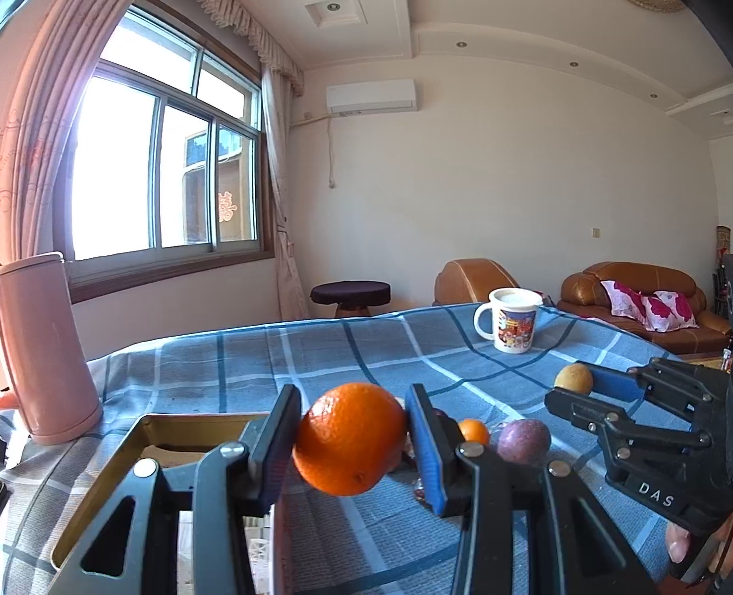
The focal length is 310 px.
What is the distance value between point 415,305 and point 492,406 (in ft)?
7.593

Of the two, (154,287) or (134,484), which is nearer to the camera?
(134,484)

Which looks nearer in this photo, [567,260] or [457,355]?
[457,355]

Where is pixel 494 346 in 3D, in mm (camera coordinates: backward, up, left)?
(-525, -88, -239)

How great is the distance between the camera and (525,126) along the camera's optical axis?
2.147m

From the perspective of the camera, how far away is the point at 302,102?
240.0 centimetres

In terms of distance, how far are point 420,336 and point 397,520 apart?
0.356 m

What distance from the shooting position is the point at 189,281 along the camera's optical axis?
4.594 ft

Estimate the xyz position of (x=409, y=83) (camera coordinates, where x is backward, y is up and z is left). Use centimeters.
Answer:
(-212.5, 185.6, -38.8)

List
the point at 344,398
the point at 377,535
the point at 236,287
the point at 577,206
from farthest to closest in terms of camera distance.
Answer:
the point at 577,206
the point at 236,287
the point at 377,535
the point at 344,398

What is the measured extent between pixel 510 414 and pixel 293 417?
0.288 meters

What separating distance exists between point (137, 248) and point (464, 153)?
97.12 inches

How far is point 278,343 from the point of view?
447mm

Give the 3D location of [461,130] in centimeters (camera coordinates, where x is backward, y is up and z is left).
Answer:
(-226.1, 146.1, -83.7)

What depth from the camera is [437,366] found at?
1.468 ft

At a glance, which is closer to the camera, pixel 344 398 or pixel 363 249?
pixel 344 398

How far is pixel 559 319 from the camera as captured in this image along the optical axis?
50.0cm

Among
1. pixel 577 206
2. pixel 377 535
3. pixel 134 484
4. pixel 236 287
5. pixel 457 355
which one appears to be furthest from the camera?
pixel 577 206

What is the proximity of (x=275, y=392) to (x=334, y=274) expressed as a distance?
232.3 cm

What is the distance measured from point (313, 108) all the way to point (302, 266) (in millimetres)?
1515

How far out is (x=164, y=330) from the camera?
1.204 m

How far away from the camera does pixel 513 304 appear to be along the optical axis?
0.491 metres

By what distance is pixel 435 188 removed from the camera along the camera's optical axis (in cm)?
240.2
